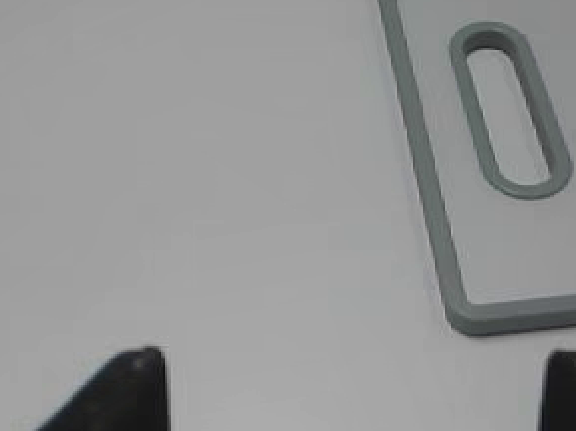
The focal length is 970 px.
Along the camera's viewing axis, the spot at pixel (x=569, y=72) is 45.7cm out.
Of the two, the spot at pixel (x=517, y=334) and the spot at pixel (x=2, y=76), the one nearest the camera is the spot at pixel (x=517, y=334).
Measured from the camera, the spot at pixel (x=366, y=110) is 46.0cm away.
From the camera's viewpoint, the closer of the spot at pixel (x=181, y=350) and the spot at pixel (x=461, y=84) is the spot at pixel (x=181, y=350).
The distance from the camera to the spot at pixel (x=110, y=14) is 51.4cm.
